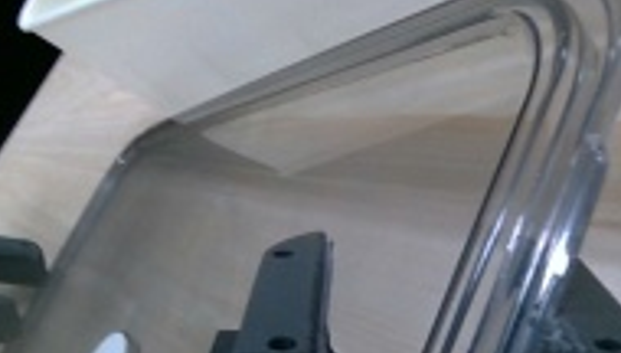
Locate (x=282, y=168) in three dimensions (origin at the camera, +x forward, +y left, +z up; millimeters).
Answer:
(245, 9, 2)

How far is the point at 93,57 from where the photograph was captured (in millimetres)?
283

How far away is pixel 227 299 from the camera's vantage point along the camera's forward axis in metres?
0.23

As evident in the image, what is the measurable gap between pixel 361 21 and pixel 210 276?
11.2 centimetres

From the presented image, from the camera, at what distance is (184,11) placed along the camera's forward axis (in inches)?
8.06

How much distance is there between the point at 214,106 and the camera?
0.27 m

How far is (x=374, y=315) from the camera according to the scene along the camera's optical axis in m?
0.18

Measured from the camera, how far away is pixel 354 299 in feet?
0.62

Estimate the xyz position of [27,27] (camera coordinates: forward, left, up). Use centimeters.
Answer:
(28.8, 10.9, 5.7)

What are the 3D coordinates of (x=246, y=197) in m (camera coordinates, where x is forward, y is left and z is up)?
(0.252, 0.022, -0.008)

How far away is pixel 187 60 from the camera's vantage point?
0.790 feet

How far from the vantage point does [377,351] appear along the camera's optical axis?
0.562ft

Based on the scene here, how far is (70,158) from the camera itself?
42.9 cm

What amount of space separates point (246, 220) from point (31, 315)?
147 mm
